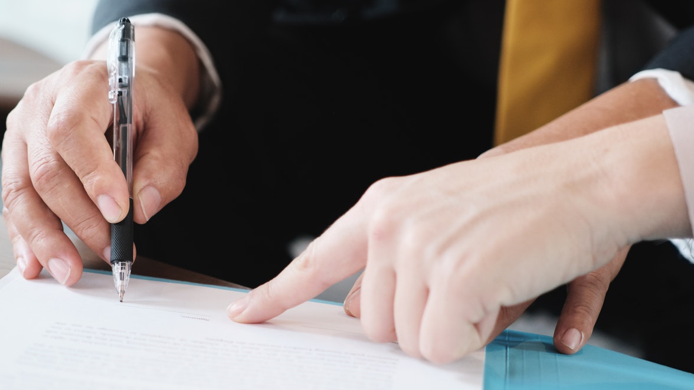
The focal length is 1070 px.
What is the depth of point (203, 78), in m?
0.661
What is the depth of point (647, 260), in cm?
66.8
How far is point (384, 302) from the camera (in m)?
0.421
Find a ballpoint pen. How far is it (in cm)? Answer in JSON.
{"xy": [121, 146], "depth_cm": 48.0}
